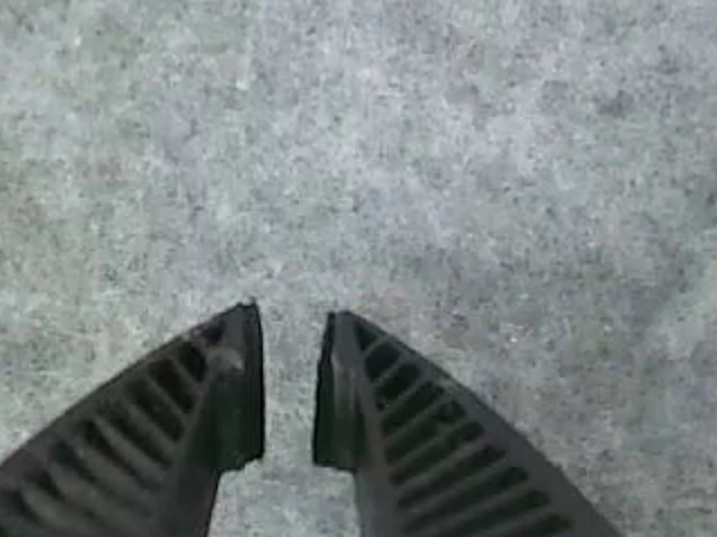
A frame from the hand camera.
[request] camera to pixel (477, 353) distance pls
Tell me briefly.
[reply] Pixel (477, 353) is at a depth of 16.0 cm.
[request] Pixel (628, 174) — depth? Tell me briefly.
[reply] The image puts pixel (628, 174) at a depth of 16.4 cm.
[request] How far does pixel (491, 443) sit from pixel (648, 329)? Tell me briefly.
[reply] Pixel (648, 329) and pixel (491, 443) are 6.2 cm apart.
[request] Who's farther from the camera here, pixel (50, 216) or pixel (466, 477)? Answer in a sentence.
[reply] Depth comparison of pixel (50, 216) and pixel (466, 477): the farther is pixel (50, 216).
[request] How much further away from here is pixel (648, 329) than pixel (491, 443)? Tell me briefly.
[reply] The range offset of pixel (648, 329) beyond pixel (491, 443) is 5.3 cm.
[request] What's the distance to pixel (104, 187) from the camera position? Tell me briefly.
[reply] Pixel (104, 187) appears at a camera distance of 16.4 cm.
